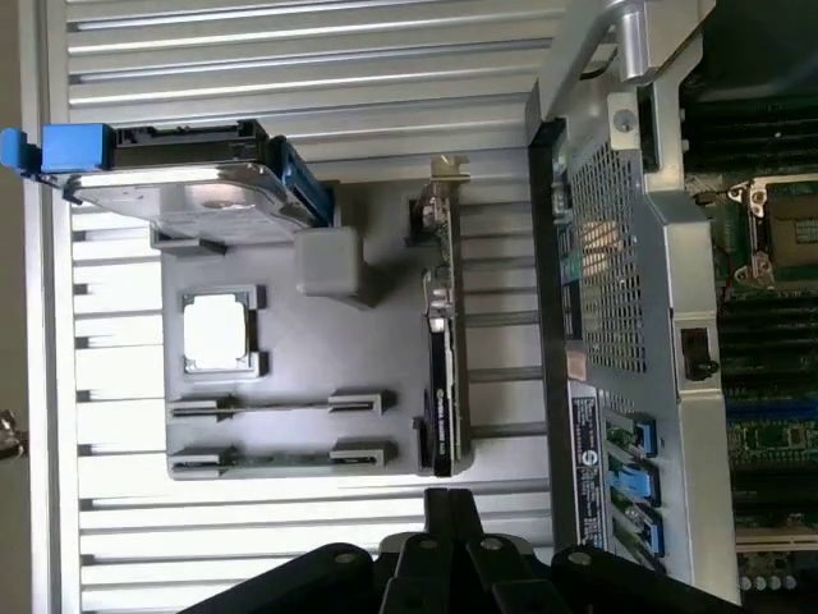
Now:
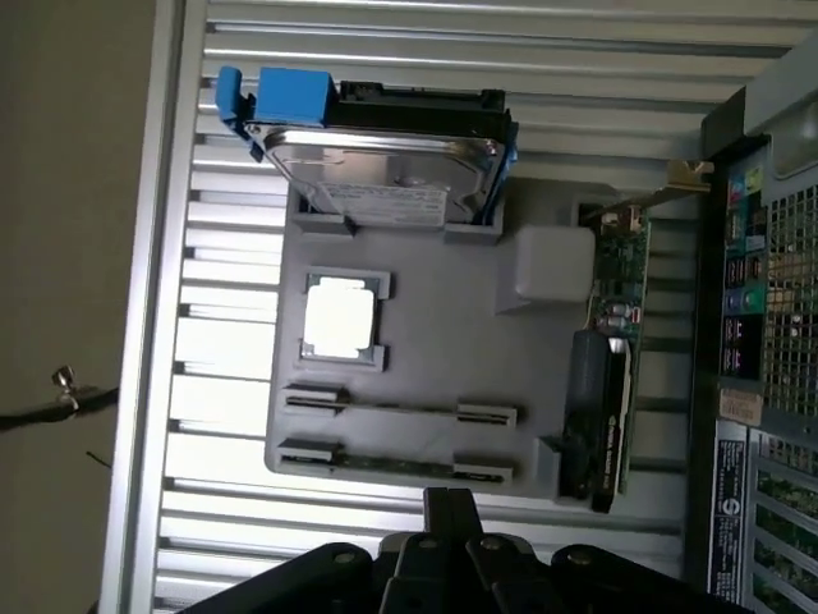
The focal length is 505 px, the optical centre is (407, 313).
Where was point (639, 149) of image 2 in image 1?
[475, 141]
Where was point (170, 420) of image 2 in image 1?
[80, 445]
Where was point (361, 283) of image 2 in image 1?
[232, 297]
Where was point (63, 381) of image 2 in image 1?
[6, 425]
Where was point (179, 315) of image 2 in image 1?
[77, 348]
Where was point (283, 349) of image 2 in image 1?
[170, 367]
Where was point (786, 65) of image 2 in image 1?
[554, 54]
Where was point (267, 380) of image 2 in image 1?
[162, 397]
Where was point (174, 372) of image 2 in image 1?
[78, 401]
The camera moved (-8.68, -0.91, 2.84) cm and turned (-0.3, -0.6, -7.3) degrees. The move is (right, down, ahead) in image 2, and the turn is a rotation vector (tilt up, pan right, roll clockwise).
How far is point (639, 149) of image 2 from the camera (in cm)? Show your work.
Match in image 1: (475, 141)
Lens distortion: small
Corrected for the turn = (475, 141) rotated by (0.3, 0.6, 7.3) degrees = (502, 148)
Shift in x = 502 - 639 = -137 px
Pixels from centre = 502 - 407 = 95 px
Depth = (focal length * move right - pixels from centre * move ahead) / shift = (505 * (-8.68) - 95 * 2.84) / (-137) = (-4383.4 - 269.8) / (-137) = -4653.2 / (-137) = 34.0 cm
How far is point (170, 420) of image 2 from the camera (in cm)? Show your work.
Match in image 1: (80, 445)
Lens distortion: small
Corrected for the turn = (80, 445) rotated by (0.3, 0.6, 7.3) degrees = (74, 399)
Shift in x = 74 - 170 = -96 px
Pixels from centre = 74 - 407 = -333 px
Depth = (focal length * move right - pixels from centre * move ahead) / shift = (505 * (-8.68) - (-333) * 2.84) / (-96) = (-4383.4 - (-945.72)) / (-96) = -3437.68 / (-96) = 35.8 cm
